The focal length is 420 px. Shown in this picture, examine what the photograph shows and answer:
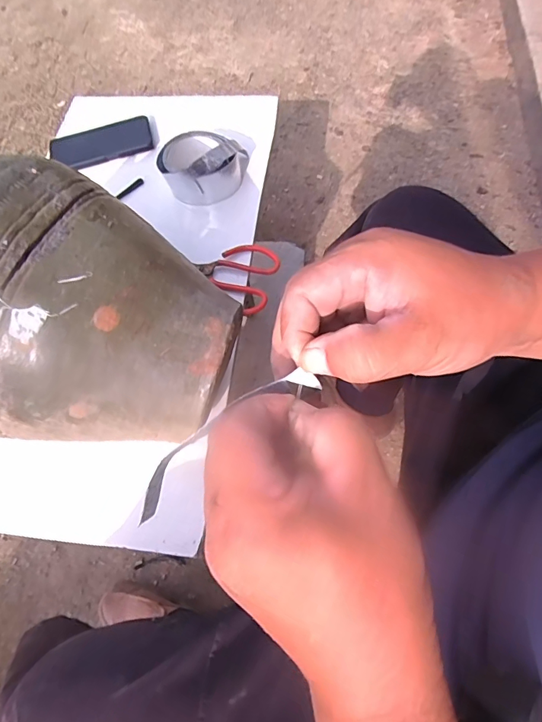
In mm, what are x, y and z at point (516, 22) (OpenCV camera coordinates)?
(701, -969, 1206)

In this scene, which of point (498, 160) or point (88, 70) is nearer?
point (498, 160)

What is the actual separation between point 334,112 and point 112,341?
1.187 m

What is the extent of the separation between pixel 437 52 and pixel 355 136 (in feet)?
1.509

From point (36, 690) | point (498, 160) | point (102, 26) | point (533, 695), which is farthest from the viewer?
point (102, 26)

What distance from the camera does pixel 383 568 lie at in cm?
15.1

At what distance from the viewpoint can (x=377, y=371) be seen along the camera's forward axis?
0.604ft

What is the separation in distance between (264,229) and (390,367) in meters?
0.933

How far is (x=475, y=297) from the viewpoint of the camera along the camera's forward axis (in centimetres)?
19.0

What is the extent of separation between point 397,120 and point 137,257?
3.702 ft

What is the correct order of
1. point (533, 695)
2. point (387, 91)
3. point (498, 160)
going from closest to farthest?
point (533, 695) → point (498, 160) → point (387, 91)

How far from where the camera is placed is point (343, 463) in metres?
0.167

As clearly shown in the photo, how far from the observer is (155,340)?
0.330 m

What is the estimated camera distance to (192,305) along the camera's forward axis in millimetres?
355

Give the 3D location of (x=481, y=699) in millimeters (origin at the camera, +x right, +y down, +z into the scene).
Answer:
(94, 152, 189)

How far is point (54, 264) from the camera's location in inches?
12.05

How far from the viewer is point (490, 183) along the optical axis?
3.486ft

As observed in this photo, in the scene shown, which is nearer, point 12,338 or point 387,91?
point 12,338

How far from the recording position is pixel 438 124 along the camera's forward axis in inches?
45.62

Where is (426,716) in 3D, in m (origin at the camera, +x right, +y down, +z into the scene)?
(0.054, 0.124, 0.146)

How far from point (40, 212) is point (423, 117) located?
1195 millimetres

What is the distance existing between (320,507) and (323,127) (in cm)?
126.1
